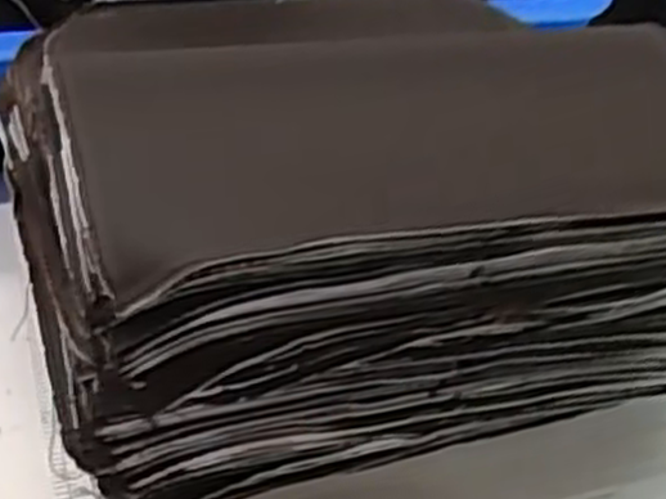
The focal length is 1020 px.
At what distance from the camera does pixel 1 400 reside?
16.56 inches

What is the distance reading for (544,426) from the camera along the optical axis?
413 millimetres

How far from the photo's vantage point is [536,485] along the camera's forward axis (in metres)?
0.392

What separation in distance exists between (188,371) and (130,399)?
21 mm

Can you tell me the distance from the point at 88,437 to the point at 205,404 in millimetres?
38

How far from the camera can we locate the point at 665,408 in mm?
432

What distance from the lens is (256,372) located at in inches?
12.54

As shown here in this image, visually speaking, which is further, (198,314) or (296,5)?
(296,5)

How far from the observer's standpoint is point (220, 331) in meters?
0.313

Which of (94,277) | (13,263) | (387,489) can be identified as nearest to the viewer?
(94,277)

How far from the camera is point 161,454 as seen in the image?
1.070 feet

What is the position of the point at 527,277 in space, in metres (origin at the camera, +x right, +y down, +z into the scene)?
(0.066, 0.010, 0.347)

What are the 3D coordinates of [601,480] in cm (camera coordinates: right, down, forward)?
(10.6, 9.1, 39.7)

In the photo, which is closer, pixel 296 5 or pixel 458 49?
pixel 458 49

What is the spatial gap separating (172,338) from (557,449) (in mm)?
179

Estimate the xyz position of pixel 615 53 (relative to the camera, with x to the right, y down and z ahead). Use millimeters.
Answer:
(116, -80, 429)

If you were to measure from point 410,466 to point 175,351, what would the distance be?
0.123 metres

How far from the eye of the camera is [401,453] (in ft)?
1.267

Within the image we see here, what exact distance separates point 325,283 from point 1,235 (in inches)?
10.40

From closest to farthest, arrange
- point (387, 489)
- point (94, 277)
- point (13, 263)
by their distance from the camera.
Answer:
point (94, 277), point (387, 489), point (13, 263)

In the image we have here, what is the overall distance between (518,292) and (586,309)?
28mm

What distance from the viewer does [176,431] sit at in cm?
32.5
